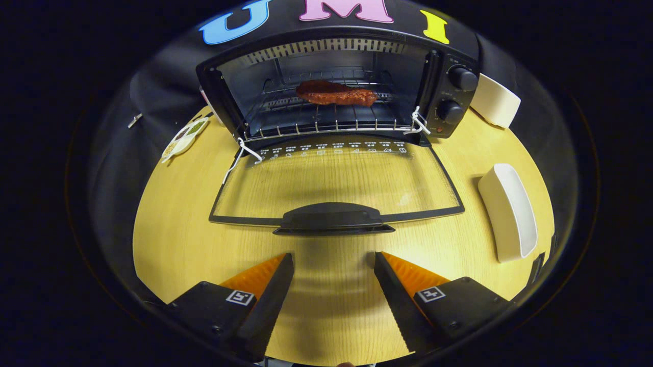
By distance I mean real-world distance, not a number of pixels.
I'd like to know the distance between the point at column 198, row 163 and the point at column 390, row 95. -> about 38.9 cm
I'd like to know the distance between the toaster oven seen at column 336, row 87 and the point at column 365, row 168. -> about 12.6 cm
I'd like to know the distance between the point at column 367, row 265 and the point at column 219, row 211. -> about 20.0 cm
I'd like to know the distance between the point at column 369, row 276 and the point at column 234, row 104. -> about 27.9 cm
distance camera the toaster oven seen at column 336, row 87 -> about 17.0 cm
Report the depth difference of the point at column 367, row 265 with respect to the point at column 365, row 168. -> about -5.9 cm
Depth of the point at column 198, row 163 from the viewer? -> about 25.3 cm
